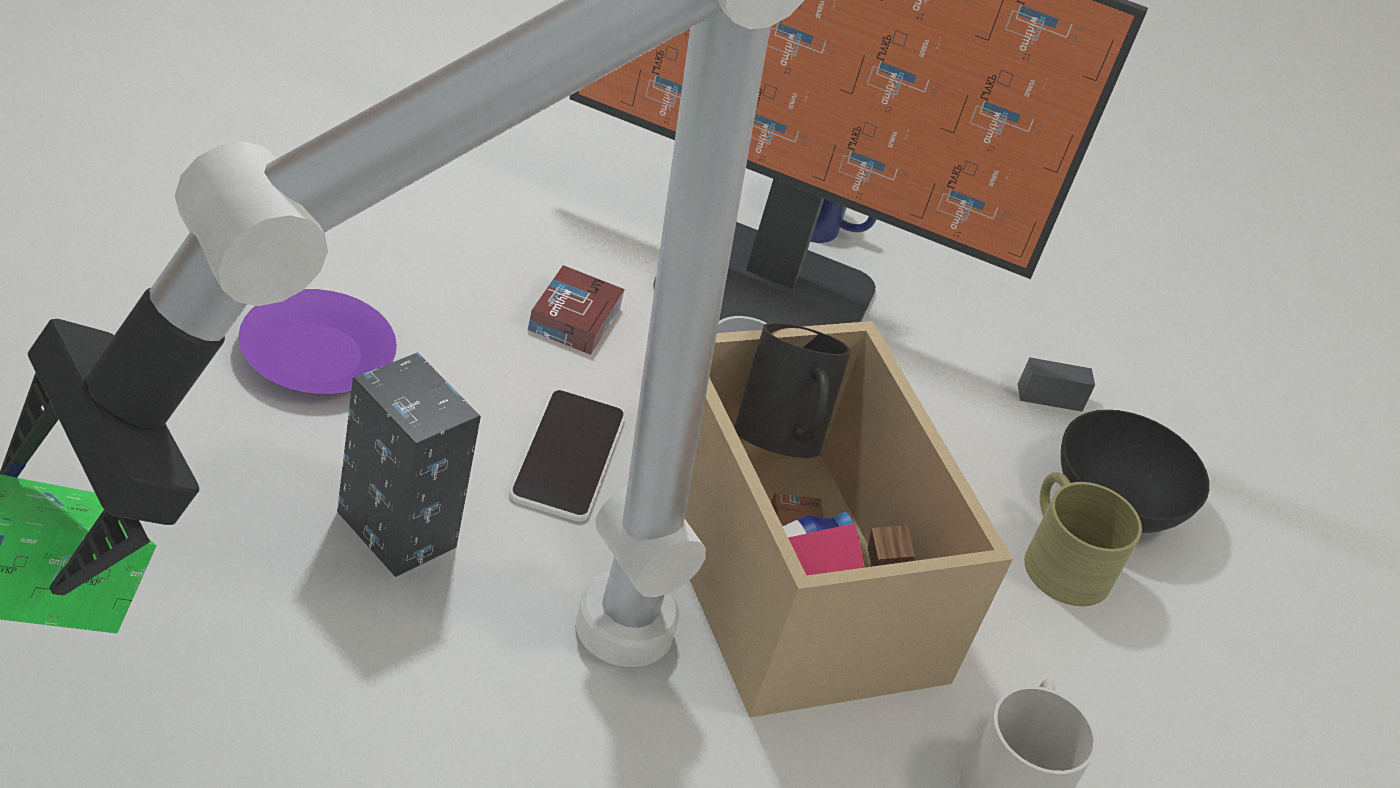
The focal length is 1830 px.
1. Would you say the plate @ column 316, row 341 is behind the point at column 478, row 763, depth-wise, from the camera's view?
Yes
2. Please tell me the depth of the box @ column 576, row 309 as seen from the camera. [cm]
187 centimetres
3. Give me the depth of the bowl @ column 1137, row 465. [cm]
190 centimetres
